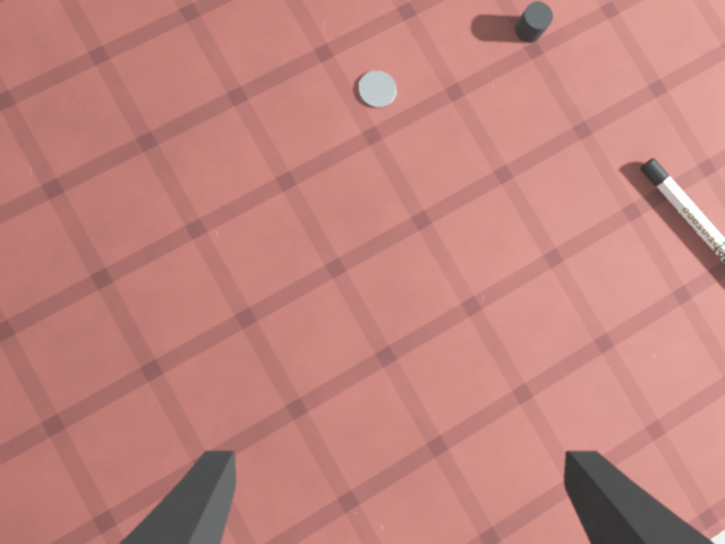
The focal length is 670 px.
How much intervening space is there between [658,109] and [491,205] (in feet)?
0.406

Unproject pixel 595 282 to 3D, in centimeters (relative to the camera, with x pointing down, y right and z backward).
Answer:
(0.6, 13.6, -39.0)

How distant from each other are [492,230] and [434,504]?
0.157 m

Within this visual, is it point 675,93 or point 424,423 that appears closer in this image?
point 424,423

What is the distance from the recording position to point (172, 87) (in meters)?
0.380

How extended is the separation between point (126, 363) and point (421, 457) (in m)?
0.169

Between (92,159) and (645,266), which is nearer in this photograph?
(92,159)

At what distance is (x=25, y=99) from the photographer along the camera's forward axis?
371 millimetres

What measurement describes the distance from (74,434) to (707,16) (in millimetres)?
449

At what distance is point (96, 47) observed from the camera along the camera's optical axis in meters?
0.379

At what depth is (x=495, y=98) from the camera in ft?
1.307

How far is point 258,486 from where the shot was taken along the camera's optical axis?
1.172 feet

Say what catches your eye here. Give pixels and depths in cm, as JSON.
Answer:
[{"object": "cap", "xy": [534, 22], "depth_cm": 38.8}, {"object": "coin", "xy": [377, 88], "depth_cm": 39.0}]

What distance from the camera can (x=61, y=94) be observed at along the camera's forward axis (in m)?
0.373

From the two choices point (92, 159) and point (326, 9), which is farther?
point (326, 9)

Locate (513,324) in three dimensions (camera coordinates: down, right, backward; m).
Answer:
(0.030, 0.087, -0.382)

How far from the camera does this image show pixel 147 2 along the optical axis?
38.5cm

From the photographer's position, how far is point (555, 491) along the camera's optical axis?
37.3 cm
